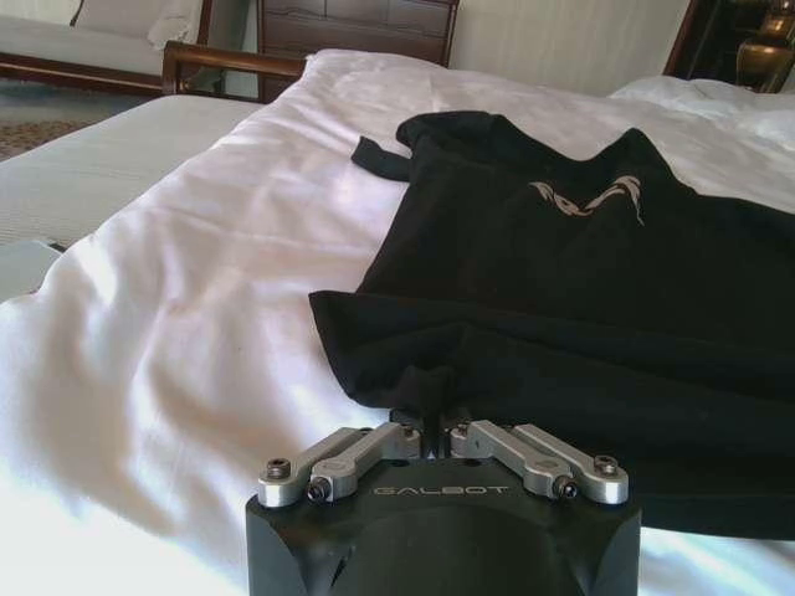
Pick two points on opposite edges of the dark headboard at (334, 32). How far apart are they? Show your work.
Actual span ~ 112.9 cm
Edge pixels: (258, 32), (452, 32)
Span in pixels = 452 - 258 = 194 px
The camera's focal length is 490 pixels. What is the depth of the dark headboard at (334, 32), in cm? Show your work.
Depth = focal length * actual span / span in pixels = 490 * 112.9 / 194 = 285.2 cm
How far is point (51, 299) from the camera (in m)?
0.26
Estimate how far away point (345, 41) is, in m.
2.85
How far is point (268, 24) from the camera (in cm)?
280.9
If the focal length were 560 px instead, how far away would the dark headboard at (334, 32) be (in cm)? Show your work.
Depth = focal length * actual span / span in pixels = 560 * 112.9 / 194 = 325.9 cm
